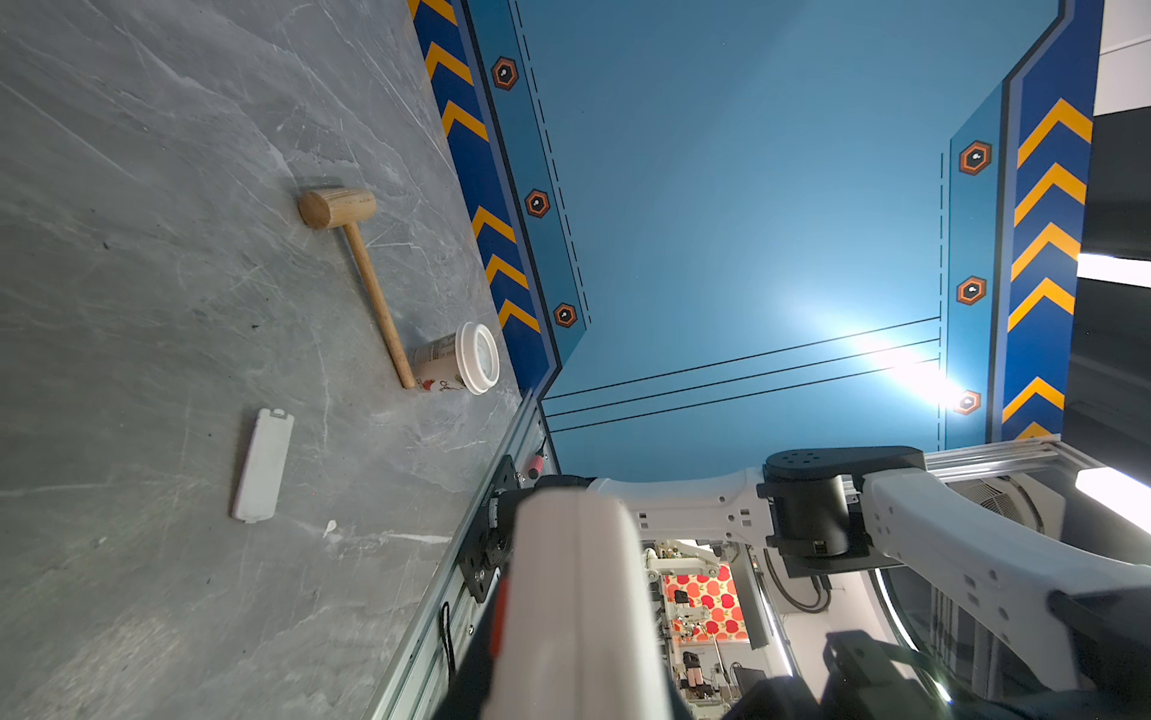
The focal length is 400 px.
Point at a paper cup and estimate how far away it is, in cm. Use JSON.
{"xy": [457, 361], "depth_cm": 40.0}
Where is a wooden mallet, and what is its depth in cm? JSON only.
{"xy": [330, 208], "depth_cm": 31.4}
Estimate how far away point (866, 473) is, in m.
0.361
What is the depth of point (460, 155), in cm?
71.4
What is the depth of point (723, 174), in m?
0.672
